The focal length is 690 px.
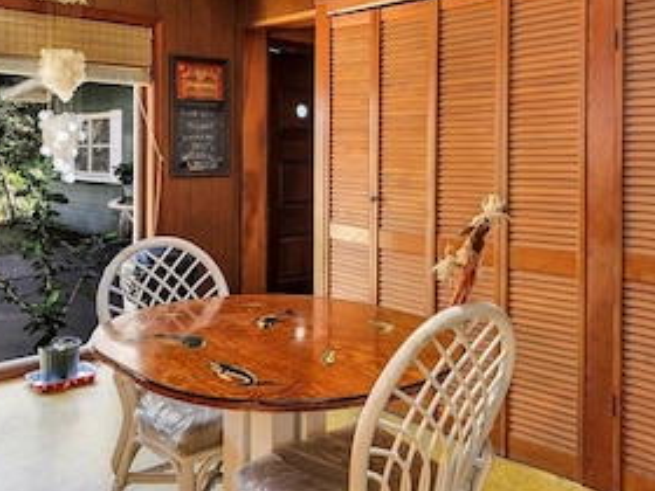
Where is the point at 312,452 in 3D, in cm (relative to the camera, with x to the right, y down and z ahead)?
(-4, 55, 200)

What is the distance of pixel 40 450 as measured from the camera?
3.19 metres

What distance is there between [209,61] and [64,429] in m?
2.41

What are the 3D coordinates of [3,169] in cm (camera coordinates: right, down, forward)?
(-266, -65, 574)

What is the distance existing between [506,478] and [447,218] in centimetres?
110

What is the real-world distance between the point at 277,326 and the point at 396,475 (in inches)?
24.0

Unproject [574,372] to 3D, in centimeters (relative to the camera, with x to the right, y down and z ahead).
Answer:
(99, 49, 285)

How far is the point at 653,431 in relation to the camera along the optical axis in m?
2.62

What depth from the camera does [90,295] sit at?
5.27 meters

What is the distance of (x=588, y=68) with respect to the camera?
2.62 meters

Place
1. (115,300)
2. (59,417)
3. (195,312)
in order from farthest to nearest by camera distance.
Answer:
(115,300) → (59,417) → (195,312)

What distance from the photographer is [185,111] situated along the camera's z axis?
14.8 feet

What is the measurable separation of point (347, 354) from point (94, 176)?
5695mm

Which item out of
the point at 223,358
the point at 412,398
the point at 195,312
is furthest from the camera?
the point at 195,312

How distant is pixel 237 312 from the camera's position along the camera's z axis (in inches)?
99.2

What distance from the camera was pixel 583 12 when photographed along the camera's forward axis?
2.61 m

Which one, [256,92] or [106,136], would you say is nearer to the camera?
[256,92]

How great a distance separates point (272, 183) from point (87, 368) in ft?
5.71

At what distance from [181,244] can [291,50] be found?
262cm

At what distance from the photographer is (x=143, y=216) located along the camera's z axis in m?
4.51

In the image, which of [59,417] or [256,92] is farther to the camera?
[256,92]

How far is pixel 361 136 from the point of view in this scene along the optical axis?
142 inches

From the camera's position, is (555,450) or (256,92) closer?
(555,450)
